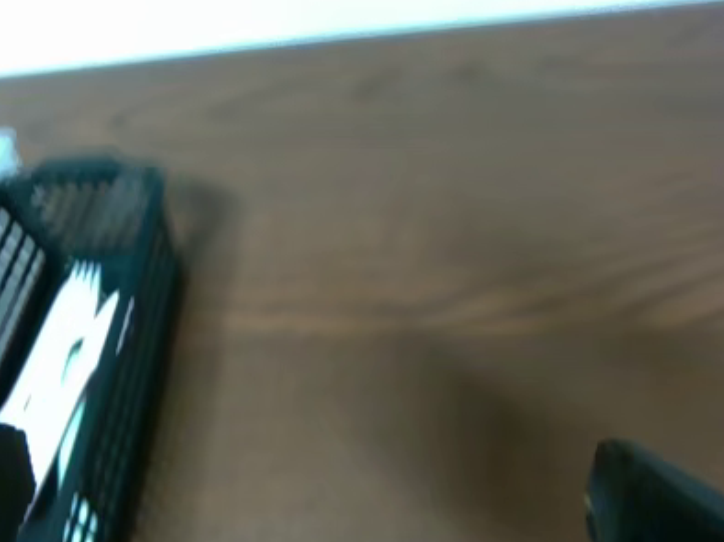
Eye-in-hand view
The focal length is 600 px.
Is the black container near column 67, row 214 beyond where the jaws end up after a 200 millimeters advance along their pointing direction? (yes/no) yes
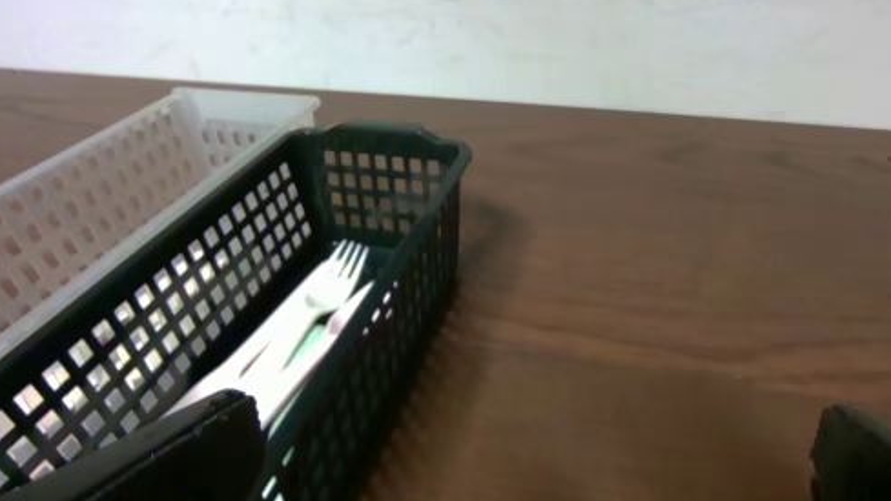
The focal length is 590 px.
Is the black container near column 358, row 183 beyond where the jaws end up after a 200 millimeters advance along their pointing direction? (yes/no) yes
